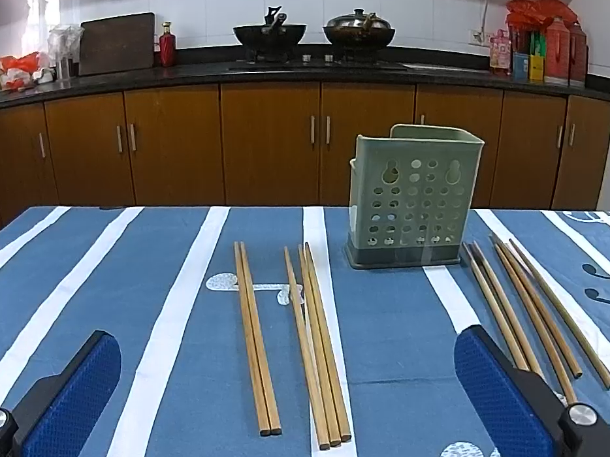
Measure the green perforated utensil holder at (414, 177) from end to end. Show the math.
Real span ~ 15.7 cm
Opposite edges: (411, 265), (418, 125)
Apparent span = sqrt((418 - 411)**2 + (265 - 125)**2) = 140 px
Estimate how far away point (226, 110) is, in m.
1.482
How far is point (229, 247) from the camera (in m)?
0.476
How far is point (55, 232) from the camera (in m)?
0.500
